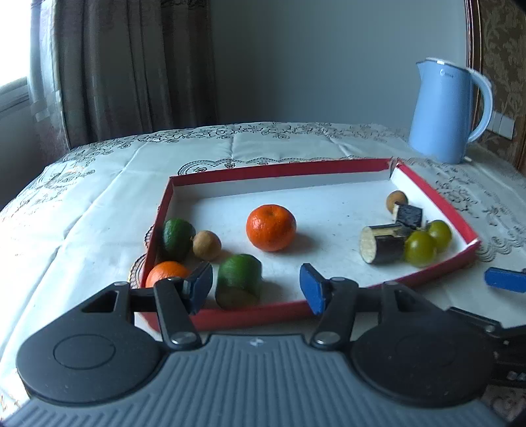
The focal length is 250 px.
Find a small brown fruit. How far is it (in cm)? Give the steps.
Pixel: (206, 244)
Endpoints: (192, 246), (221, 246)
Size in the image = 221 - 192 = 29 px
True size ~ 2.5 cm
Distance from the camera = focal length * true size / size in the image = 250 * 2.5 / 29 = 21.6 cm
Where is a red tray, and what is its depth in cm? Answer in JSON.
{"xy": [437, 200], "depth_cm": 23.7}
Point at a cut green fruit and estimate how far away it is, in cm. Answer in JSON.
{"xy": [239, 278], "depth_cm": 15.8}
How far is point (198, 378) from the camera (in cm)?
4.5
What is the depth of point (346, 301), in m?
0.081
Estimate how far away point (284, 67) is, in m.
1.021
